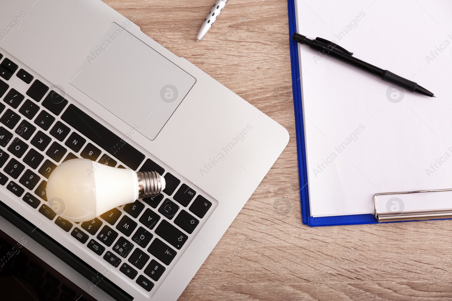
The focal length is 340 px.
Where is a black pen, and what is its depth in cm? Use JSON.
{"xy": [360, 63], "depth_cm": 36.8}
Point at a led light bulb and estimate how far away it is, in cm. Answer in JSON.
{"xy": [97, 188], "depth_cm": 29.1}
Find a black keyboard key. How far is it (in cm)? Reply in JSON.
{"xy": [102, 136], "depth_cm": 34.1}
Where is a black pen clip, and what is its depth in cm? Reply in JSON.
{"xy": [334, 45], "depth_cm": 36.9}
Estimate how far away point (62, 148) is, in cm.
33.7
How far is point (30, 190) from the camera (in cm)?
33.9
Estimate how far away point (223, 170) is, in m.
0.344
